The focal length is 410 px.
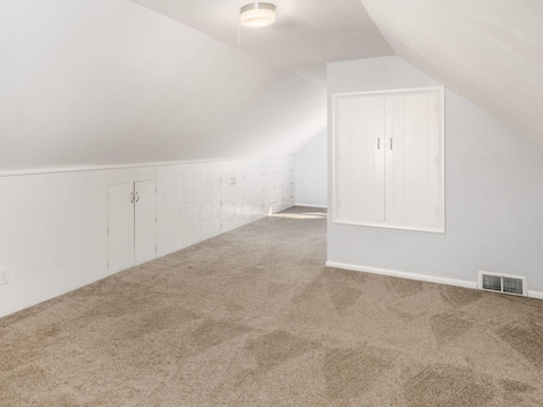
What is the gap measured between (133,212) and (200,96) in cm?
151

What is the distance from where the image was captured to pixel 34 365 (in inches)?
95.7

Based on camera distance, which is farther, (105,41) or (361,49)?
(361,49)

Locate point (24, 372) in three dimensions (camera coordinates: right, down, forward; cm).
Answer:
(-146, 100, 235)

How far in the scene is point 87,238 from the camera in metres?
3.99

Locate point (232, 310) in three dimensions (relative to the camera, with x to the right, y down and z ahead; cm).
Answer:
(-32, 89, 340)

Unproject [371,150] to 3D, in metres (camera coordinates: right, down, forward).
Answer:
(1.05, -0.56, 4.44)

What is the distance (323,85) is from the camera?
6.17m

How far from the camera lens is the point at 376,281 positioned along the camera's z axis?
165 inches

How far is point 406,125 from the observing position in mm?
4250

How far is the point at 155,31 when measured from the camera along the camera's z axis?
9.94 feet

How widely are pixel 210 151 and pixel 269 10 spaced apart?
3125 millimetres

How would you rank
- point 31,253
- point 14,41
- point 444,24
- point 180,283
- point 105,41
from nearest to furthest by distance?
1. point 444,24
2. point 14,41
3. point 105,41
4. point 31,253
5. point 180,283

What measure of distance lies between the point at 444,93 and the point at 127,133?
9.98 ft

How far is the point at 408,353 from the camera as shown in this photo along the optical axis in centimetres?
269

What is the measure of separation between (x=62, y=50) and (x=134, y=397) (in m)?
2.12

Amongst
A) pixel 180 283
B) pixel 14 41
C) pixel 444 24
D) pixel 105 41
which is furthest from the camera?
pixel 180 283

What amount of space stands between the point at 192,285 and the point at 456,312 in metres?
2.36

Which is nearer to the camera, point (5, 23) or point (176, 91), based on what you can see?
point (5, 23)

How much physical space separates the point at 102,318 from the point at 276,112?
12.6 ft

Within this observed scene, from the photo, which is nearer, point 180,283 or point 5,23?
point 5,23

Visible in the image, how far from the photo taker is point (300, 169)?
9.49 meters

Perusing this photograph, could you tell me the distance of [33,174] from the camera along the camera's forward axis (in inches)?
135
